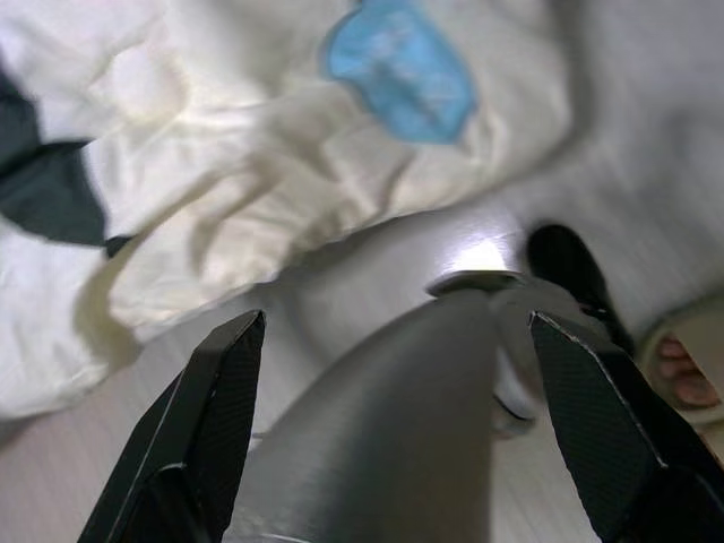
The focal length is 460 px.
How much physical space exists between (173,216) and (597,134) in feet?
1.71

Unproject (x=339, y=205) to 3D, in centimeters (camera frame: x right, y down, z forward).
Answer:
(-1.1, -2.9, 22.0)

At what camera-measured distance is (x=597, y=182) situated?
1.841 feet

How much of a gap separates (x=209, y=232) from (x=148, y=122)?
0.06 metres

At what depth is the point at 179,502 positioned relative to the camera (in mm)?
69

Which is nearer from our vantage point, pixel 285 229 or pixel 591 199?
pixel 285 229

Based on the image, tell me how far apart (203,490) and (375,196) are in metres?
0.17

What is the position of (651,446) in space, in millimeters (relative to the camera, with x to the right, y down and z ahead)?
(44, 28, 70)

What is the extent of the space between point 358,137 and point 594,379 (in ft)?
0.50

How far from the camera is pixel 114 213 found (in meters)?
0.21

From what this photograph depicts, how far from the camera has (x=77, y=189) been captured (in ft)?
0.69

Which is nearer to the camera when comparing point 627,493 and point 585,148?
point 627,493

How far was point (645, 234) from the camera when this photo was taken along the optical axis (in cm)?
55.6

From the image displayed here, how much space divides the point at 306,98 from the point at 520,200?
1.493ft

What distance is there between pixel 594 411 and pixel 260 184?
161mm

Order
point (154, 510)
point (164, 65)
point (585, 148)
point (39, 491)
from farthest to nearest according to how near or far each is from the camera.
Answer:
1. point (39, 491)
2. point (585, 148)
3. point (164, 65)
4. point (154, 510)

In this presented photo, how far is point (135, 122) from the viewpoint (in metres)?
0.21

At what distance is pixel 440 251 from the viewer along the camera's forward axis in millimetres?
627

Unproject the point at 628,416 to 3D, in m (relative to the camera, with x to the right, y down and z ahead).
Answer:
(0.044, 0.025, 0.075)

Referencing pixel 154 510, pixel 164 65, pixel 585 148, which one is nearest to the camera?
pixel 154 510

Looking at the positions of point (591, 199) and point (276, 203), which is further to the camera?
point (591, 199)

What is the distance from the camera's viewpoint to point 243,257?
215mm

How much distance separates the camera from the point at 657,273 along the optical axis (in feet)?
1.83
